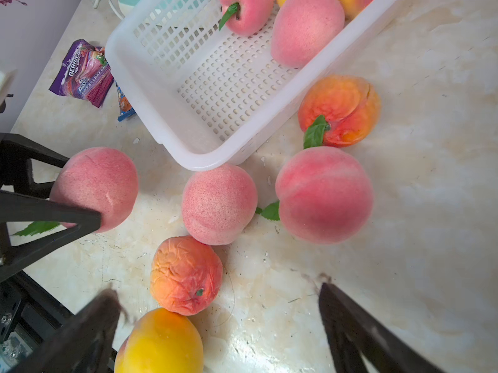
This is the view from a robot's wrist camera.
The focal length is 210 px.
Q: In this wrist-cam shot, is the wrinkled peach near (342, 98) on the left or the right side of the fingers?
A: I'd say right.
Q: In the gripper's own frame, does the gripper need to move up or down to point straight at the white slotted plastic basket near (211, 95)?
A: It's up.
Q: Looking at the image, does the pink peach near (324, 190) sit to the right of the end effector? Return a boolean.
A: True
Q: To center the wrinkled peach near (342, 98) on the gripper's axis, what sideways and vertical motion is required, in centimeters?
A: Shift 11.1 cm to the right and 6.5 cm up.
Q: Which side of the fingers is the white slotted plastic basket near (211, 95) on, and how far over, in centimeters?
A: 1.4 cm to the left, approximately.
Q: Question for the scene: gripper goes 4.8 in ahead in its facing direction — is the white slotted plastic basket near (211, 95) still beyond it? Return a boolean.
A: True
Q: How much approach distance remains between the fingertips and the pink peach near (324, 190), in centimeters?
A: 8.2 cm or so.
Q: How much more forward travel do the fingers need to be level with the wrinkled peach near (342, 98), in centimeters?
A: Looks like 14.0 cm.
